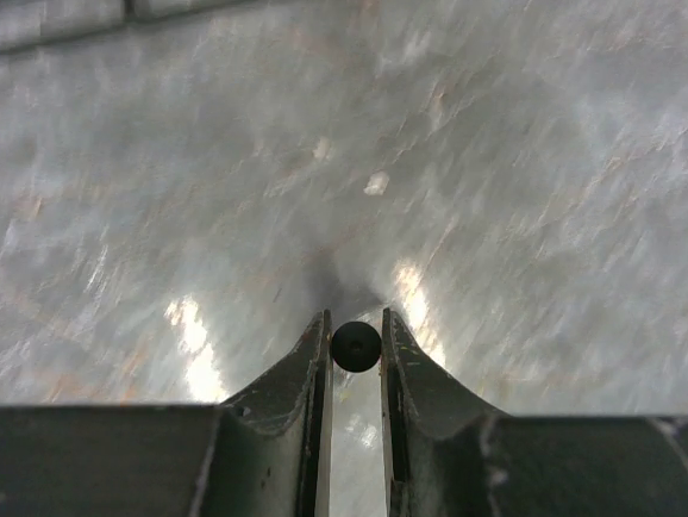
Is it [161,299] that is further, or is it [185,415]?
[161,299]

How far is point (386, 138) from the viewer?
0.197 m

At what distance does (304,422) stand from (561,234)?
0.173 meters

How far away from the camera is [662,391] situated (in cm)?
21.2

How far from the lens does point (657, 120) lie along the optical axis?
20.8 centimetres

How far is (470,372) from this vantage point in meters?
0.203

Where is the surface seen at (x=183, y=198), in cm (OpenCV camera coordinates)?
(-6.4, -2.4, 19.1)

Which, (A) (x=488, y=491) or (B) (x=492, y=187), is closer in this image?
(A) (x=488, y=491)

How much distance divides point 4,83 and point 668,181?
284 millimetres

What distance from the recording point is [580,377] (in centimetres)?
20.8

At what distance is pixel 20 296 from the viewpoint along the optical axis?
18.7cm

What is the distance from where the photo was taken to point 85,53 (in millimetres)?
186

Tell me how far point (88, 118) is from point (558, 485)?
0.207 m

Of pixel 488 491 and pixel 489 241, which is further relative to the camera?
pixel 489 241

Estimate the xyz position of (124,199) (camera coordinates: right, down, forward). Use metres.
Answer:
(-0.087, -0.023, 0.189)

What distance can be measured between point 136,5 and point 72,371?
146 millimetres

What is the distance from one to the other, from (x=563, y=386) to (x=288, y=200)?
0.149 metres

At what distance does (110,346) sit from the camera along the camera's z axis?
0.190 m

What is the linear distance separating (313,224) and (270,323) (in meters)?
0.045

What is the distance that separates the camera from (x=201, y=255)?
0.631ft

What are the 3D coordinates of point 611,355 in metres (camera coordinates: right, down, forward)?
(0.124, 0.045, 0.209)
